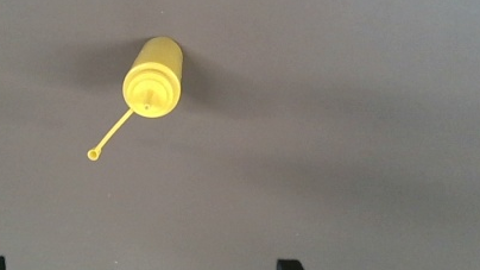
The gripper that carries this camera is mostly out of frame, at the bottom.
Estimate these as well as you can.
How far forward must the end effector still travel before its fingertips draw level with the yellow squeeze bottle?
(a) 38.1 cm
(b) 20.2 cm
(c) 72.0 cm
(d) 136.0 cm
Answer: (b) 20.2 cm
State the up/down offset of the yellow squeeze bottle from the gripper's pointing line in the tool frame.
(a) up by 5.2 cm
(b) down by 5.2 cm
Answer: (a) up by 5.2 cm
